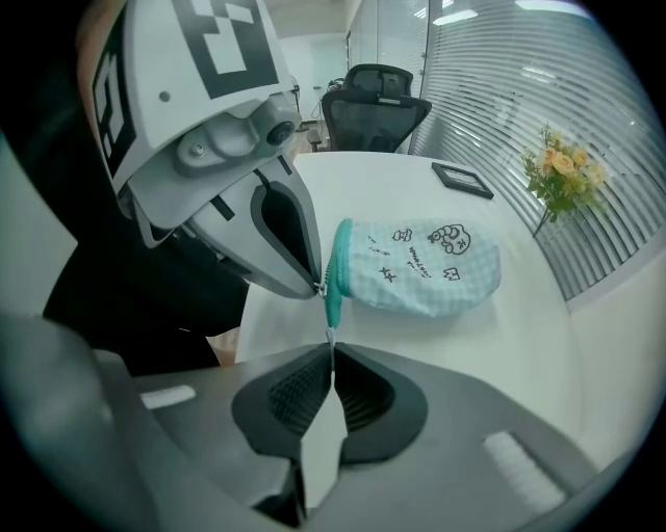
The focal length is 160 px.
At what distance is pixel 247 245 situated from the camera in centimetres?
7.8

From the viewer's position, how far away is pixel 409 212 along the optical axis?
252 millimetres

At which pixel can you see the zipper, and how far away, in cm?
[333, 297], 13.2 cm

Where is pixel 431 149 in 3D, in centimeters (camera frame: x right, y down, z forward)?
(51.7, -62.8, 64.6)

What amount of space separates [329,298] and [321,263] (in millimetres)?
31

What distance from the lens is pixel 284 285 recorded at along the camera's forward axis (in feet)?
0.327

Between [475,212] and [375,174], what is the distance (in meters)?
0.238

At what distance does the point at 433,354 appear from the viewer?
0.134 meters

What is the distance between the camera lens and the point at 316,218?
244 millimetres

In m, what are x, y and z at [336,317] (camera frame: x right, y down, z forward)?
(0.002, 0.044, 0.132)

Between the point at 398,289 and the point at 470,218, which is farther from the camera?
the point at 470,218

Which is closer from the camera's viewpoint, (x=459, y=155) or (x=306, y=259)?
(x=306, y=259)

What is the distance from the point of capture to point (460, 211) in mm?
260

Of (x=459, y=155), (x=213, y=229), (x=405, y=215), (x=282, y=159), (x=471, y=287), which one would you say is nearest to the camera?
(x=213, y=229)

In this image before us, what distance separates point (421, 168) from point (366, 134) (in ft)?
1.758

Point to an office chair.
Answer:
(377, 105)

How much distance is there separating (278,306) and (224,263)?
0.099 meters

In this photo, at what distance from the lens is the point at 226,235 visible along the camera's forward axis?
0.068 m

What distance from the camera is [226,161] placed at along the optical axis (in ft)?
0.179
